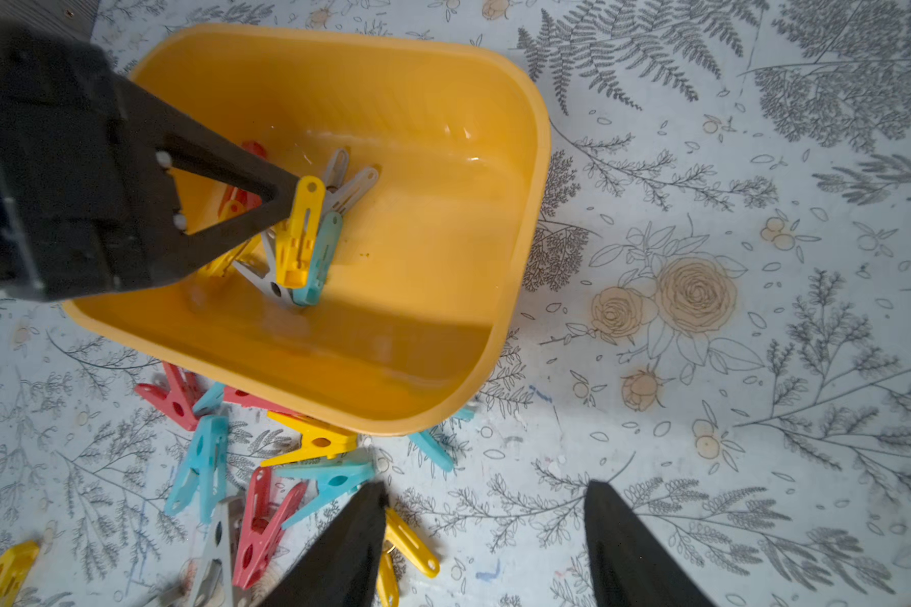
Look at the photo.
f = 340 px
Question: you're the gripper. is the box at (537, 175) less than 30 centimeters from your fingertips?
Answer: Yes

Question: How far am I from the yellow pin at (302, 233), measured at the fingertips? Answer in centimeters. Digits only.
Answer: 17.9

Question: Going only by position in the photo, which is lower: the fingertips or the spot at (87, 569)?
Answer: The spot at (87, 569)

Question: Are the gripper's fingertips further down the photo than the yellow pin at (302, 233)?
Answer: Yes

